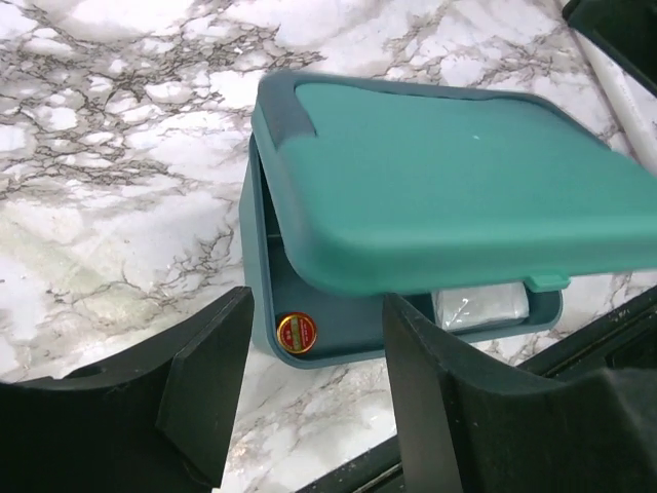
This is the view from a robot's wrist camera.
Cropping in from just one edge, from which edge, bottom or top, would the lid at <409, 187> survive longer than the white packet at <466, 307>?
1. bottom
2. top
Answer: 1
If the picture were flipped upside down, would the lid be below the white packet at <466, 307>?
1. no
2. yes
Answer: 2
